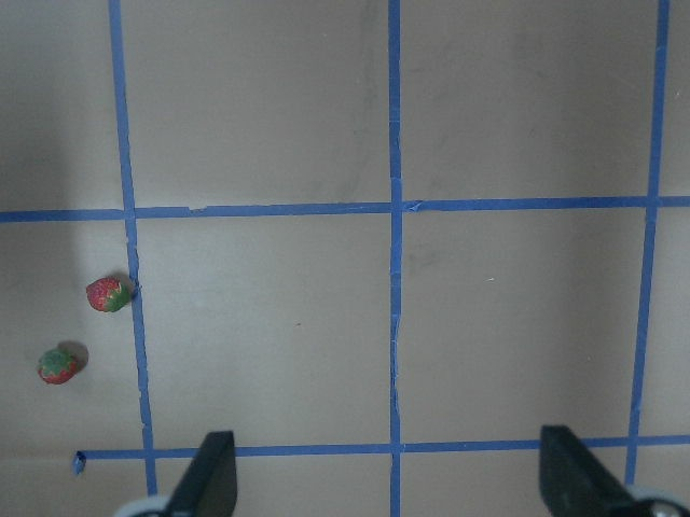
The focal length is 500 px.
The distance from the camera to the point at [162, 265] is 468 millimeters.
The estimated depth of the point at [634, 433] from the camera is 497 millimeters.
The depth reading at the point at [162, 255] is 467 millimeters.
